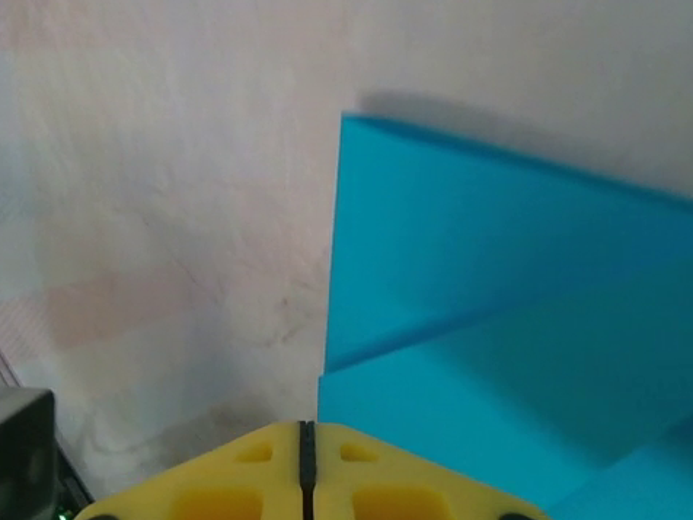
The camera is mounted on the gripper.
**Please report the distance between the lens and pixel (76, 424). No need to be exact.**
It's about 37 cm away.

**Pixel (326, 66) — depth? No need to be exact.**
Roughly 13 cm.

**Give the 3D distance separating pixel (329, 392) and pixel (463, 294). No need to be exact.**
It's about 5 cm.

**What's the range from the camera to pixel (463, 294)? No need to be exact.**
I'd say 11 cm.

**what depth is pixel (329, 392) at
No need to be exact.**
Pixel (329, 392) sits about 14 cm away.

